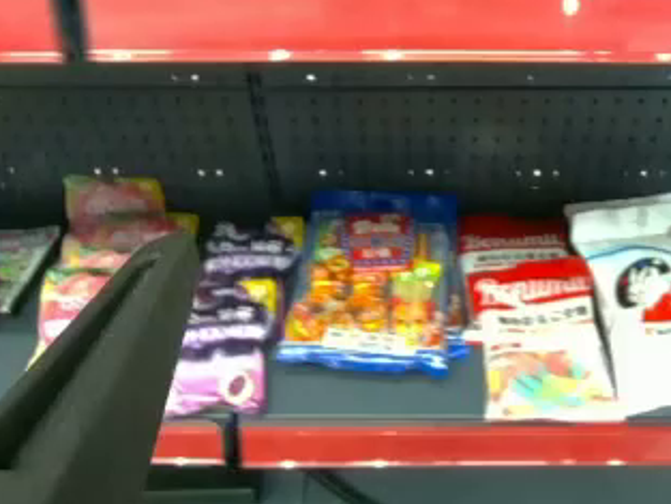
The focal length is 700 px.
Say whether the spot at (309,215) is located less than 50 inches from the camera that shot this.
Yes.

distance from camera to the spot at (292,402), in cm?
64.5 centimeters.

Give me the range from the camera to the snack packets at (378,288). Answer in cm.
69.7 centimeters.

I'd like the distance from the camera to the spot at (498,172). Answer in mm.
773 millimeters.

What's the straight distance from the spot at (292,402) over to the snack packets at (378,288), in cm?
14.0 centimeters.

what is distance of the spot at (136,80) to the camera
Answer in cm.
73.7 centimeters.

